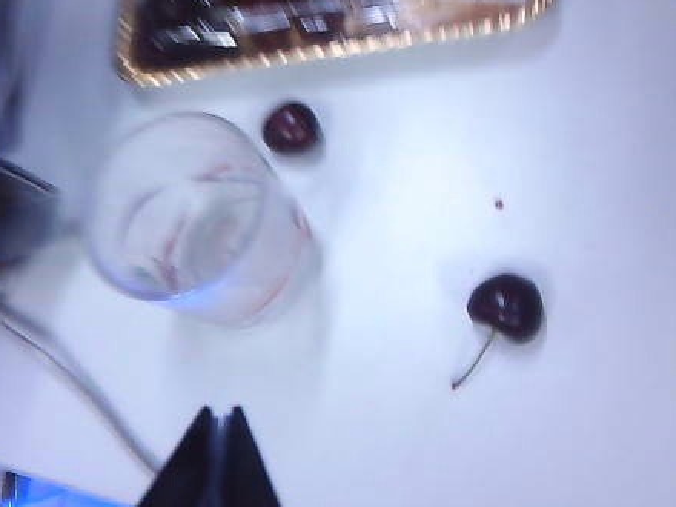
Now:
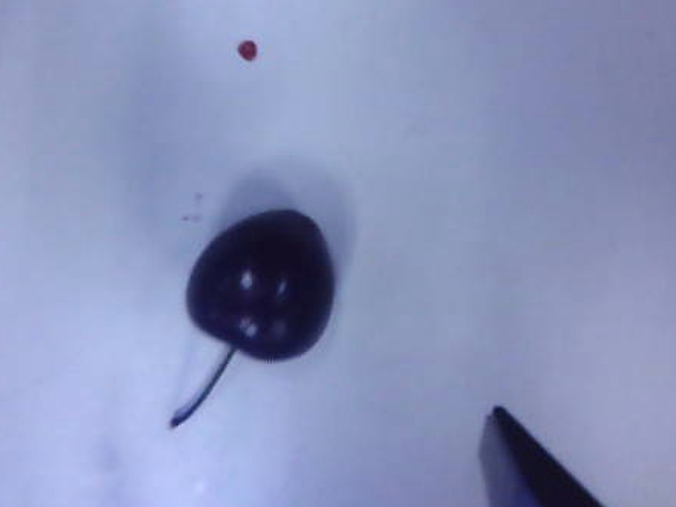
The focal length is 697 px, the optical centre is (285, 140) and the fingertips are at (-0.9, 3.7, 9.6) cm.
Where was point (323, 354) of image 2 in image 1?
[537, 348]
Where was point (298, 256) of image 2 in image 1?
[523, 291]
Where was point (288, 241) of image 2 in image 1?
[518, 285]
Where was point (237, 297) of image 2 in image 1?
[494, 305]
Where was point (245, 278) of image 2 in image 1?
[497, 297]
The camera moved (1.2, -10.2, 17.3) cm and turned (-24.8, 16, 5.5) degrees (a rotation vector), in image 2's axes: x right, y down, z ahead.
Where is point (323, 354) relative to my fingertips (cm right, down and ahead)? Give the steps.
In image 1: (537, 348)
Lens distortion: small
Without the rotation = (537, 348) rotated by (24.8, -16, -5.5) degrees = (329, 21)
Disparity in y = 21 − 354 = -333 px
Pixels from centre = 21 − 140 = -119 px
Depth = (focal length × move down − pixels from centre × move ahead) / disparity = (697 × (-10.2) − (-119) × 17.3) / (-333) = (-7109.4 − (-2058.7)) / (-333) = -5050.7 / (-333) = 15.2 cm
Right of the camera = (x − centre x) × depth / focal length = (323 − 285) × 15.2 / 697 = 0.8 cm
Down from the camera = (y − centre y) × depth / focal length = (354 − 140) × 15.2 / 697 = 4.7 cm
From the fingertips = (right, down, depth) − fingertips = (0.8, 4.7, 15.2) − (-0.9, 3.7, 9.6) = (1.7, 1.0, 5.6) cm
Between the fingers? no
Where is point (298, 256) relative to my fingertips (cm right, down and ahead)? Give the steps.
In image 1: (523, 291)
Lens distortion: small
Without the rotation = (523, 291) rotated by (24.8, -16, -5.5) degrees = (316, -30)
Disparity in y = -30 − 256 = -286 px
Pixels from centre = -30 − 140 = -170 px
Depth = (focal length × move down − pixels from centre × move ahead) / disparity = (697 × (-10.2) − (-170) × 17.3) / (-286) = (-7109.4 − (-2941)) / (-286) = -4168.4 / (-286) = 14.6 cm
Right of the camera = (x − centre x) × depth / focal length = (298 − 285) × 14.6 / 697 = 0.3 cm
Down from the camera = (y − centre y) × depth / focal length = (256 − 140) × 14.6 / 697 = 2.4 cm
From the fingertips = (right, down, depth) − fingertips = (0.3, 2.4, 14.6) − (-0.9, 3.7, 9.6) = (1.2, -1.3, 5.0) cm
Between the fingers? no
